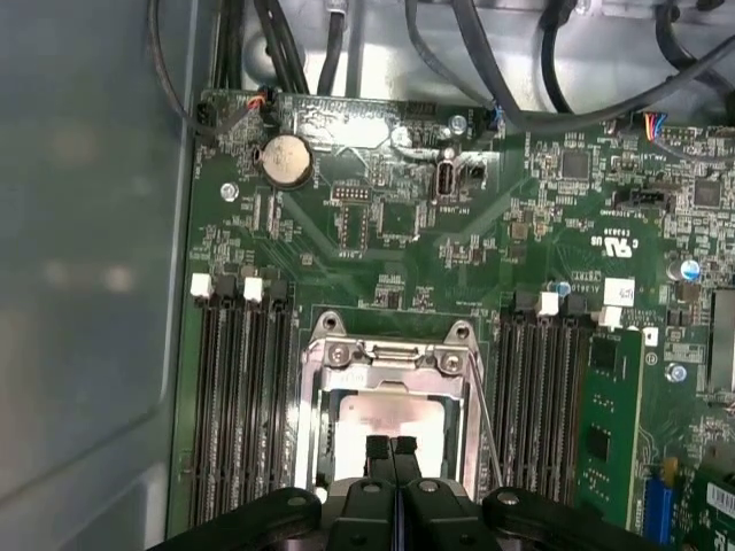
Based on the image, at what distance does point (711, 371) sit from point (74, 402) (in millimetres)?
239

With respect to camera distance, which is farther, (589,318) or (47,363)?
(589,318)

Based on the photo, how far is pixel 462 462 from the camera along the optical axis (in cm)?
18.9

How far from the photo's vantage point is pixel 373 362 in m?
0.186

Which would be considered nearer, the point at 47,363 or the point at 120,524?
the point at 47,363

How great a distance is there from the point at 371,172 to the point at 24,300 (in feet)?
0.428

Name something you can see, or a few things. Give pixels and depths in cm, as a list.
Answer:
- cpu (396, 416): 18.4 cm
- board (379, 231): 19.3 cm

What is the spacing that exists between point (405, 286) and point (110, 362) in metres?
0.112

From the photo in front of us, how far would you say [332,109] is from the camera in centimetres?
19.3

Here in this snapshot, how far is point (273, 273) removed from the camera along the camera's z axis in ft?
0.627

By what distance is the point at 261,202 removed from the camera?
19.2 centimetres

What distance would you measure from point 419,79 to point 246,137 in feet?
0.271

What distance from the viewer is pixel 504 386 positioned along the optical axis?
0.190m

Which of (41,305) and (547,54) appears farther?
(547,54)

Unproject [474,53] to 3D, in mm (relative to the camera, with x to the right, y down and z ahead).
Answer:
(35, -73, 146)

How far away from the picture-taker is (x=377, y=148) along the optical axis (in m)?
0.193

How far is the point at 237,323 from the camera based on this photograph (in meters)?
0.188

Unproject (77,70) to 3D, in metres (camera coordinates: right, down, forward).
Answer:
(-0.074, -0.054, 0.116)
